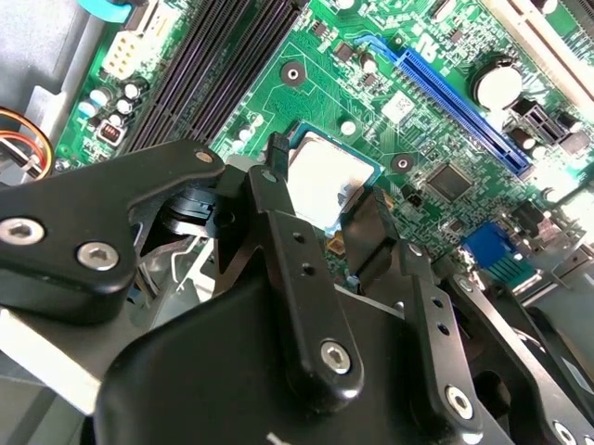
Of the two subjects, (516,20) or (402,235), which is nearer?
(516,20)

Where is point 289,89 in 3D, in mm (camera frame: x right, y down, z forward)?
(-3, -64, 180)

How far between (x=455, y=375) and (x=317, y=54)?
14.6cm

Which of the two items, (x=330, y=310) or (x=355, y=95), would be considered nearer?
(x=330, y=310)

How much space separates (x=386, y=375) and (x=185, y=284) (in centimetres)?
16.5

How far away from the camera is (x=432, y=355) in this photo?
0.257 ft

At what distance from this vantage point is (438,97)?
170 mm

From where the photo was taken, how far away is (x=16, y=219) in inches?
2.45

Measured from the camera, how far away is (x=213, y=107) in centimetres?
18.1

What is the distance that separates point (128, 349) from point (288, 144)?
10.4 centimetres

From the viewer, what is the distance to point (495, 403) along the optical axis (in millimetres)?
102

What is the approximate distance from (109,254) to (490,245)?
20.2cm

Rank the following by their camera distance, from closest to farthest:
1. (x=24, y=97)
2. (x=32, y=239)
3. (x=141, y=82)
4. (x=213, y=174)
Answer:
(x=32, y=239), (x=213, y=174), (x=141, y=82), (x=24, y=97)

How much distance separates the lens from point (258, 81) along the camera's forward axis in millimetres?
178

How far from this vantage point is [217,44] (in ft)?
0.541

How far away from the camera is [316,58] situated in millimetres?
171

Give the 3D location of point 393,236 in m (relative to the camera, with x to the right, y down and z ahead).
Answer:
(0.034, 0.006, 0.129)

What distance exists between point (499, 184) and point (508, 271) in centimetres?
4.9

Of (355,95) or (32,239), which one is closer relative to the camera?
(32,239)

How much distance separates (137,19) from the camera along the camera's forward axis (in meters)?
0.156

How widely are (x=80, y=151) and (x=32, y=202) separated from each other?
0.156 m

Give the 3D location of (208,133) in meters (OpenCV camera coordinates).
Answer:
(-0.045, -0.045, 0.189)

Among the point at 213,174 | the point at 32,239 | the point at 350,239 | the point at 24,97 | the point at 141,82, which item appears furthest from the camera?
the point at 24,97
